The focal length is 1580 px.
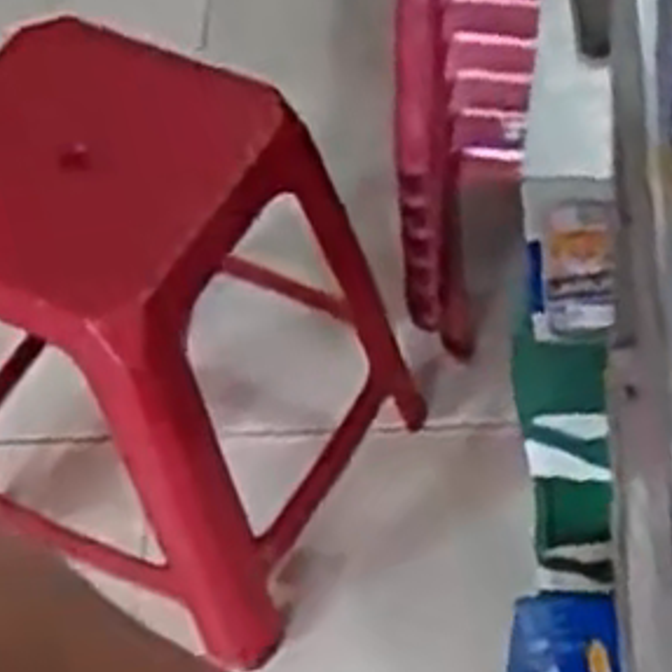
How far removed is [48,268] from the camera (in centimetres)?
131.7

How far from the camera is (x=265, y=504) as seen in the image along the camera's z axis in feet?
5.298

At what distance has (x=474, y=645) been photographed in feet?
5.600

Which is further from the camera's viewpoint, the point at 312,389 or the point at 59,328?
the point at 312,389

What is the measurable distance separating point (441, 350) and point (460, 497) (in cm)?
15.8

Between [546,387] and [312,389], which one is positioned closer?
[546,387]

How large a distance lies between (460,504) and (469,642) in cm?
16.3

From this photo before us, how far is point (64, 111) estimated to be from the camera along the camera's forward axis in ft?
4.217

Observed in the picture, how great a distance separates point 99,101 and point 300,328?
15.51 inches

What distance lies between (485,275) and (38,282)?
47.4 centimetres

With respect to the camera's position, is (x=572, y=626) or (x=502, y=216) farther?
(x=502, y=216)

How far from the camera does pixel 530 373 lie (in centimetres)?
107.6

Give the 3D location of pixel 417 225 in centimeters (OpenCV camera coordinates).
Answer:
(8.1, -10.7, 156.6)

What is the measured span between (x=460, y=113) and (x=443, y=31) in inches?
4.32

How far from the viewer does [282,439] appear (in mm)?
1617

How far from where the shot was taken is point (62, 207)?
130.5 centimetres

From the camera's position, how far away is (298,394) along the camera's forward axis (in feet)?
5.329

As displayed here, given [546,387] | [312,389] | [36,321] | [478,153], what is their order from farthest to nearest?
1. [312,389]
2. [478,153]
3. [36,321]
4. [546,387]

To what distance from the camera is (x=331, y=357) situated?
1575mm

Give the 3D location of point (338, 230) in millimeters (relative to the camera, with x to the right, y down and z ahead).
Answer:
(3, -86, 1322)

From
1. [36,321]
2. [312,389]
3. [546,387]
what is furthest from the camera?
[312,389]

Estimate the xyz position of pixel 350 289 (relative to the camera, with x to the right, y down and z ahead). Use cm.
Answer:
(1.3, -4.0, 139.2)

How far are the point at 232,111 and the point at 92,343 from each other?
20.9cm
